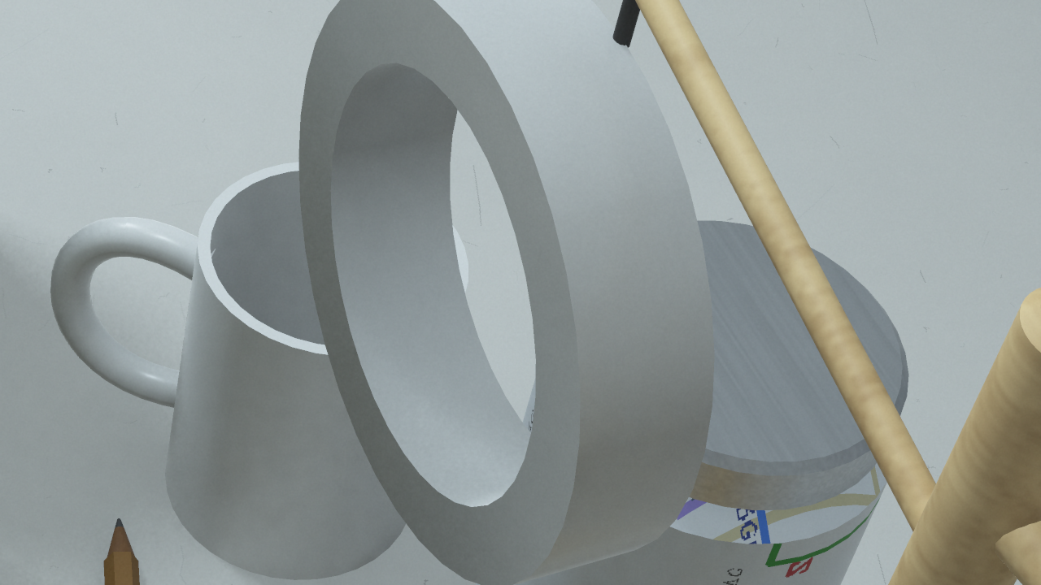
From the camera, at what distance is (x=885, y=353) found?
0.536m

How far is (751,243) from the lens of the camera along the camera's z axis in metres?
0.552

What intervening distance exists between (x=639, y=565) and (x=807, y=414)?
4.7 centimetres

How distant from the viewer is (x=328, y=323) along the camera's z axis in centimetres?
47.0

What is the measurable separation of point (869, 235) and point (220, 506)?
0.798ft

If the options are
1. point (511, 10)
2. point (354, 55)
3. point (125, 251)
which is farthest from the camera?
point (125, 251)

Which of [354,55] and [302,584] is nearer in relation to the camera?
[354,55]

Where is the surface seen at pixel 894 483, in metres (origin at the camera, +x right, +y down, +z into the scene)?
(0.052, 0.026, 0.353)

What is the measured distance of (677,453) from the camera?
40.1cm

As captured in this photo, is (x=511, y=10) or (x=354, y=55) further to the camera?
(x=354, y=55)

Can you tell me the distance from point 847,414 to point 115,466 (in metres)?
0.222

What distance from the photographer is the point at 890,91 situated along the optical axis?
830 mm

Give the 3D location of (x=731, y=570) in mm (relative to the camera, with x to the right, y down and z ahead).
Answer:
(44, 57, 525)

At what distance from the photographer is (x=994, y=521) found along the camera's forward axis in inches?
12.98

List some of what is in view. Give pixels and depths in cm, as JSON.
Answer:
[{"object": "mug", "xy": [243, 384], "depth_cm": 60.1}]

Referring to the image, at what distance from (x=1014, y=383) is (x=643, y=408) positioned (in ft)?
0.286

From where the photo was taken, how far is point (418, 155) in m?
0.461

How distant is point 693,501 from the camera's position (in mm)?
518
